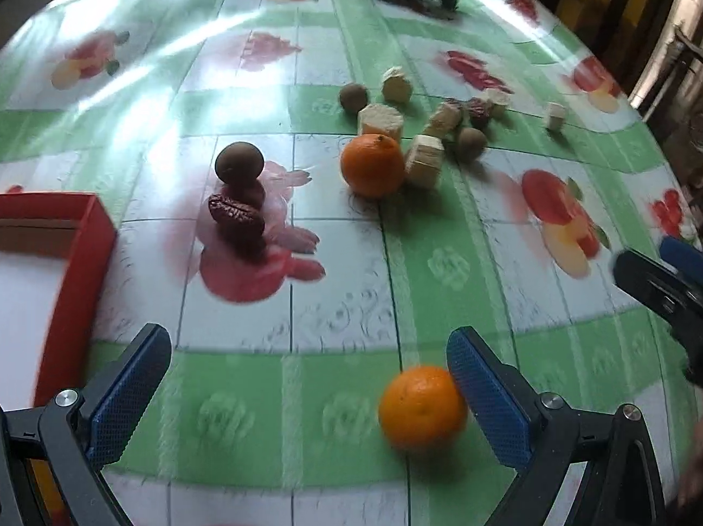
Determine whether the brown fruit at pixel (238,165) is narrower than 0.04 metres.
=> Yes.
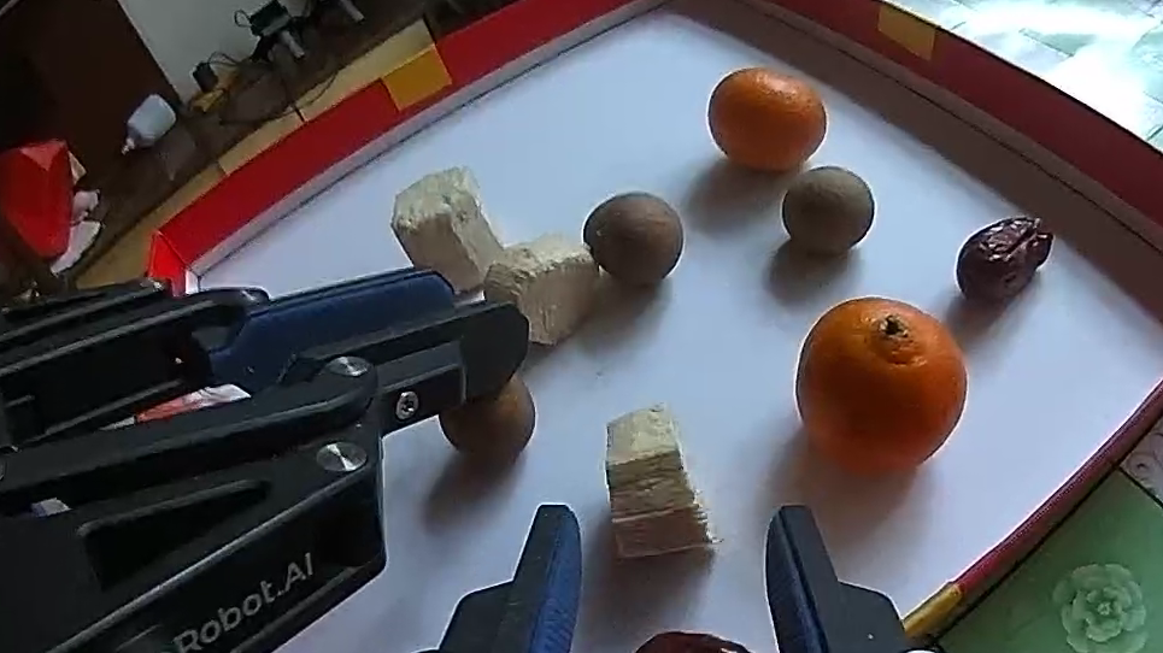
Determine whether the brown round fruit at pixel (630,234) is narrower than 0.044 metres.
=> Yes.
